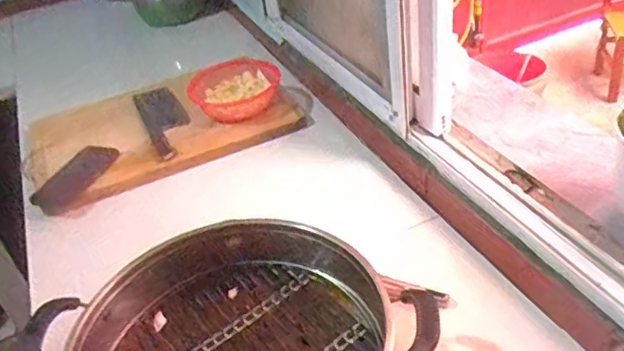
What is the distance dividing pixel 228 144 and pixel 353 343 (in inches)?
20.17

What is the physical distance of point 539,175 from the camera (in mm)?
848

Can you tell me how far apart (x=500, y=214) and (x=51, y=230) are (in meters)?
0.74

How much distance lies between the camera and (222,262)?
0.80m

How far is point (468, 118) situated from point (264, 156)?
0.37m

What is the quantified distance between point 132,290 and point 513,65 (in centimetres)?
191.1

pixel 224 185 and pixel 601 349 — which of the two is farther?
pixel 224 185

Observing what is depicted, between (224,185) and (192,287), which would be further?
(224,185)

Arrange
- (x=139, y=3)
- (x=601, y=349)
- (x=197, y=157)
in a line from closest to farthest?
(x=601, y=349), (x=197, y=157), (x=139, y=3)

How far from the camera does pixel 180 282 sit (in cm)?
78.2

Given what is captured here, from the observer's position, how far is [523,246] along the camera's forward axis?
748 mm

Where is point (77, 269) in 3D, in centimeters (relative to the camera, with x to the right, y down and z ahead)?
(-43.9, 17.7, 110.1)

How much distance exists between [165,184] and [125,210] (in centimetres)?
8.6

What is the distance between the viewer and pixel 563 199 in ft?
2.59

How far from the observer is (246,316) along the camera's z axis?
2.462 ft

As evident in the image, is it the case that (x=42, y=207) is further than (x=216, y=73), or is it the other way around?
(x=216, y=73)

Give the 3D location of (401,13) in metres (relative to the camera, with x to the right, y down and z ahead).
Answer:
(0.133, -0.240, 0.870)

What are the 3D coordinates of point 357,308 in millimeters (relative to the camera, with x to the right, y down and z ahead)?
(60, 172, 763)

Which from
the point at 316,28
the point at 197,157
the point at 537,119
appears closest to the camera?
the point at 537,119

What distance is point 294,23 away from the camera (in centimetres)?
132.9

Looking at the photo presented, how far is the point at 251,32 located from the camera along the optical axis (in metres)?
1.66

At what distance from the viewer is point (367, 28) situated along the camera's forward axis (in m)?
0.99

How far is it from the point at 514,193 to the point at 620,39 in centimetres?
216.4
